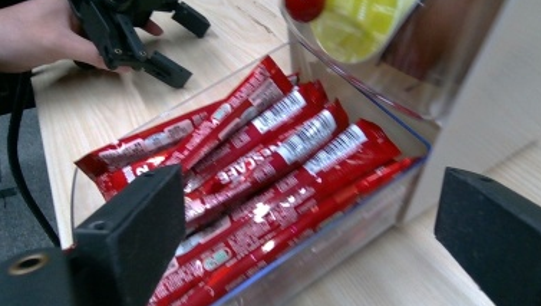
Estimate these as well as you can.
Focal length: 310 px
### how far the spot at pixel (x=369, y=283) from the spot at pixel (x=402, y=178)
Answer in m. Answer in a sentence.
Measured in 3D, the distance from the spot at pixel (x=369, y=283) to the spot at pixel (x=402, y=178) is 0.081 m.

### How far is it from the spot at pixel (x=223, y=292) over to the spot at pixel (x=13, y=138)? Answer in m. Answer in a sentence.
The estimated distance from the spot at pixel (x=13, y=138) to the spot at pixel (x=223, y=292) is 0.417 m.

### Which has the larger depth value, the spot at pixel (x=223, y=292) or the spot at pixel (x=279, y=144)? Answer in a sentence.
Comparing the spot at pixel (x=279, y=144) and the spot at pixel (x=223, y=292), the more distant object is the spot at pixel (x=279, y=144).

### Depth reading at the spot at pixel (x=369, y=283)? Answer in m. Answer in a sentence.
The depth at the spot at pixel (x=369, y=283) is 0.184 m.

